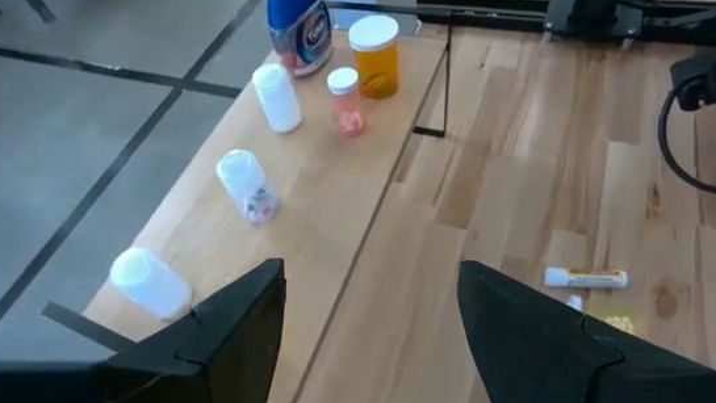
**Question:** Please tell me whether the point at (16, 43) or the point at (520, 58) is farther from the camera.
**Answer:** the point at (16, 43)

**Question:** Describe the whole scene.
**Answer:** Two black gripper fingers reach in from the bottom, over light wooden surfaces. On the left, a plain board holds a group of capped bottles and containers, with a grey floor crossed by dark lines beyond it. On the right, a striped wooden surface has a small white and yellow tube lying on it, with black equipment and a cable near the far edge.

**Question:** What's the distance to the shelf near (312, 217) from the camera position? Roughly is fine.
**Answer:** 36 centimetres

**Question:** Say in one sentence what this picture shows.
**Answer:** A view past two black gripper fingers shows several bottles and containers standing on a light wooden board beside a larger wooden surface.

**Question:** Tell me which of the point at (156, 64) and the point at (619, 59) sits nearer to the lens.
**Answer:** the point at (619, 59)

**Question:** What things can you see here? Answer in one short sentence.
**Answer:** There are three whitish bottles, an orange container and a small pink one with white caps, a dark blue labelled container, a small white and yellow tube, a black cable, wooden surfaces and black gripper fingers.

